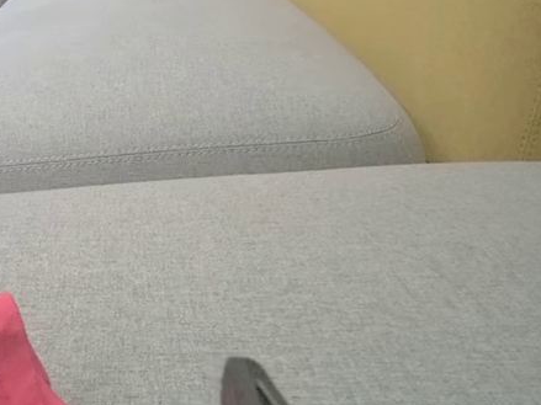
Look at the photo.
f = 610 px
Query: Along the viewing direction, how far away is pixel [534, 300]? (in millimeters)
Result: 292
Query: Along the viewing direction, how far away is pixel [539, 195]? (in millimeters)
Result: 405
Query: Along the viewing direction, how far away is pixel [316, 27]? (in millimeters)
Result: 912
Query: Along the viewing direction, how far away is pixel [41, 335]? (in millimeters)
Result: 236
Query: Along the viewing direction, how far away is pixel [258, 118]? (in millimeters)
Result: 597
